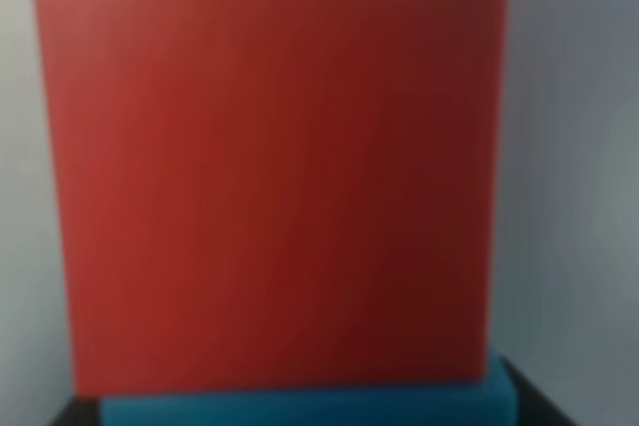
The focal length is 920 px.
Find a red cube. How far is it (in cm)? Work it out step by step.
Position in the image: (275, 109)
Edge pixels: (56, 172), (494, 153)
Size in the image = √((494 − 56)² + (172 − 153)²) = 438 px
Actual size ≈ 4.3 cm
Distance = focal length × actual size ÷ size in the image = 920 × 4.3 ÷ 438 = 9.0 cm
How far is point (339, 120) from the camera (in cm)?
8.8
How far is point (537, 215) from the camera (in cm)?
13.6
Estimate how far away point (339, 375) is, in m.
0.098
